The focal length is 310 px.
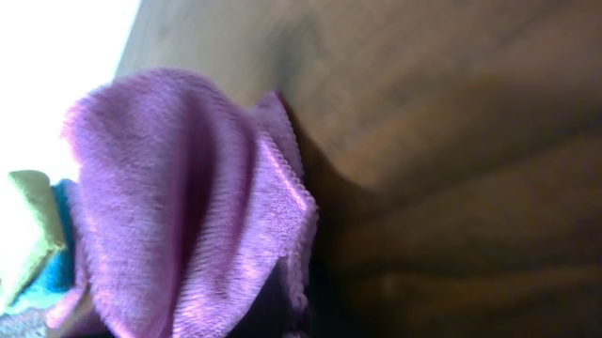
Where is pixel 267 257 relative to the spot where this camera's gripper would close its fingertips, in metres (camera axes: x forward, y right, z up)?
(0.010, -0.010, 0.004)

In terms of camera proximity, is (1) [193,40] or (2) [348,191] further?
(1) [193,40]

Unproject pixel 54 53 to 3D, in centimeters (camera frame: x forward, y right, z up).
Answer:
(37.1, -30.0, 14.1)

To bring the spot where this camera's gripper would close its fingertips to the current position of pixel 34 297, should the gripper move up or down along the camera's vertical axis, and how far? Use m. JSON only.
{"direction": "down", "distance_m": 0.115}

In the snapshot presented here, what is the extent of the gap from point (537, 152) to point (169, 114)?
106 mm

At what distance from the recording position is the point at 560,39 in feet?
0.197

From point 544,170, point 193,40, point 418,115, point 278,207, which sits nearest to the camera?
point 544,170

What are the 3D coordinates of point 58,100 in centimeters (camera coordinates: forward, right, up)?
(43.1, -34.2, 9.6)

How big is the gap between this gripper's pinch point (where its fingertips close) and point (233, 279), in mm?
30

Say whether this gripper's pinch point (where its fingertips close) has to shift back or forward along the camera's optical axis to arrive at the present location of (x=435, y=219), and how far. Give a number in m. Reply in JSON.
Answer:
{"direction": "back", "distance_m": 0.019}

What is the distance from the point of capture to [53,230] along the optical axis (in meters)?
0.340

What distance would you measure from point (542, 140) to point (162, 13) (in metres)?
0.282

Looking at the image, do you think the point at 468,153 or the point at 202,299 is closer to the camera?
the point at 468,153

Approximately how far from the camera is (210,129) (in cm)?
11.5

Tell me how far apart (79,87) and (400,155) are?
1.573ft

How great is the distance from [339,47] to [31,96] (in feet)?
1.637

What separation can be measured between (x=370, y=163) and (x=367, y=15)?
47mm

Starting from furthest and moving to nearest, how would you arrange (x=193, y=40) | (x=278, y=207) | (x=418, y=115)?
(x=193, y=40), (x=278, y=207), (x=418, y=115)

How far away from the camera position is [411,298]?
7.8 cm

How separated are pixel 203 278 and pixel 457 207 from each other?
0.300 ft

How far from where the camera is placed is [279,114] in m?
0.120

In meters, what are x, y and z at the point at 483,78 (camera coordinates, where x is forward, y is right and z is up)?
(0.070, 0.043, 0.021)

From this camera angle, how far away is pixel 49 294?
34.3 cm

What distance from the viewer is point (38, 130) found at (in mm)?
472

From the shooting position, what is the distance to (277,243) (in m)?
0.103

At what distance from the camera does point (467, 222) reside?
70 mm

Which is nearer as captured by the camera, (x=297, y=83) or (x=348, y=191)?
(x=348, y=191)
